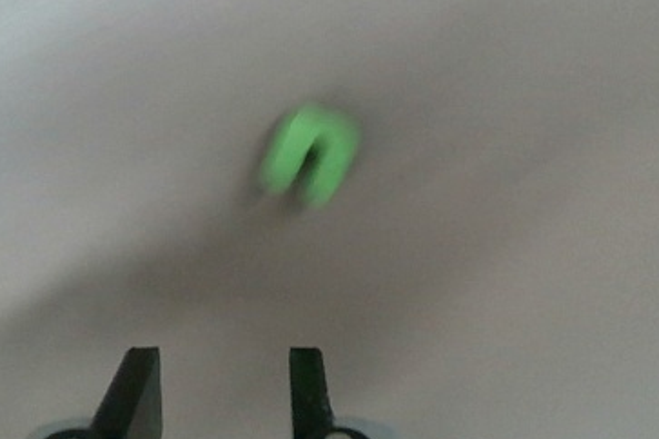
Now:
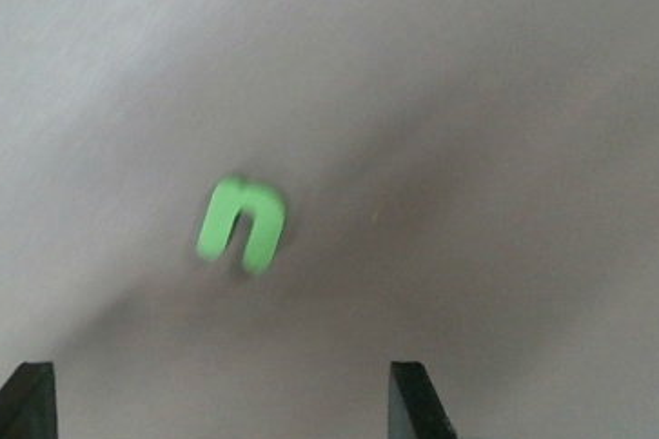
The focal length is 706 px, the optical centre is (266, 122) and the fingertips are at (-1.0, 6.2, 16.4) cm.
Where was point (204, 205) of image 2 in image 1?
[276, 134]
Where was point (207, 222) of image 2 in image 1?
[280, 150]
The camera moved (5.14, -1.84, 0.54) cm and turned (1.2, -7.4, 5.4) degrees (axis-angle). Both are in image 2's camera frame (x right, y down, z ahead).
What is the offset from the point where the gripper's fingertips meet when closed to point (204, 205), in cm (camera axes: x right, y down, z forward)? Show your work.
In image 1: (276, 134)
Lens distortion: small
Without the rotation = (276, 134) rotated by (-1.2, 7.4, -5.4) degrees = (370, 144)
Disparity in x = 370 - 204 = 166 px
Pixels from centre = 370 - 266 = 104 px
Depth = (focal length × move right - pixels from centre × move ahead) / disparity = (706 × 5.14 - 104 × 0.54) / 166 = (3628.84 - 56.16) / 166 = 3572.68 / 166 = 21.5 cm
Right of the camera = (x - centre x) × depth / focal length = (204 - 266) × 21.5 / 706 = -1.9 cm
Down from the camera = (y - centre y) × depth / focal length = (205 - 122) × 21.5 / 706 = 2.5 cm
From the fingertips = (right, down, depth) - fingertips = (-1.9, 2.5, 21.5) - (-1.0, 6.2, 16.4) = (-0.9, -3.7, 5.1) cm
Between the fingers? no
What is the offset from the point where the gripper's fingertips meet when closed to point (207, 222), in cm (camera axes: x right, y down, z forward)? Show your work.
In image 1: (280, 150)
Lens distortion: small
Without the rotation = (280, 150) rotated by (-1.2, 7.4, -5.4) degrees = (375, 159)
Disparity in x = 375 - 207 = 168 px
Pixels from centre = 375 - 266 = 109 px
Depth = (focal length × move right - pixels from centre × move ahead) / disparity = (706 × 5.14 - 109 × 0.54) / 168 = (3628.84 - 58.86) / 168 = 3569.98 / 168 = 21.2 cm
Right of the camera = (x - centre x) × depth / focal length = (207 - 266) × 21.2 / 706 = -1.8 cm
Down from the camera = (y - centre y) × depth / focal length = (222 - 122) × 21.2 / 706 = 3.0 cm
From the fingertips = (right, down, depth) - fingertips = (-1.8, 3.0, 21.2) - (-1.0, 6.2, 16.4) = (-0.8, -3.2, 4.8) cm
Between the fingers? no
